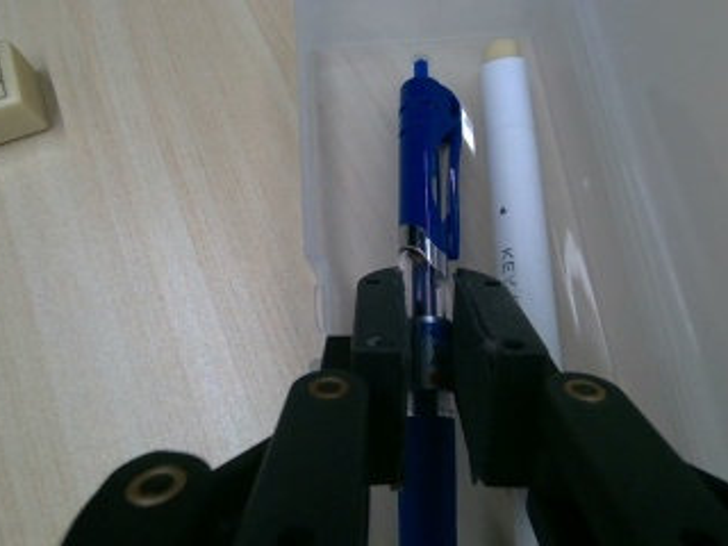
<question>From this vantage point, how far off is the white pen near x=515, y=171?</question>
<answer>Roughly 0.118 meters.</answer>
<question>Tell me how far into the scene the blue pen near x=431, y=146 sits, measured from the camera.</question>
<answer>That's 0.103 meters.</answer>
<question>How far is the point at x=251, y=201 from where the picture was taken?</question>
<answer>Estimated at 0.131 meters.</answer>
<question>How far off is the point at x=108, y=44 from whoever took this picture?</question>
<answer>Somewhere near 0.148 meters.</answer>
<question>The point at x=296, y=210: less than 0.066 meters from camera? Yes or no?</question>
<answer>no</answer>
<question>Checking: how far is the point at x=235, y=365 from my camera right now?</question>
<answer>About 0.118 meters.</answer>
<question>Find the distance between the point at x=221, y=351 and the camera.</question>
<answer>About 0.119 meters from the camera.</answer>
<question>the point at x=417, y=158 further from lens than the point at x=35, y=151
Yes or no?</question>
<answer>no</answer>
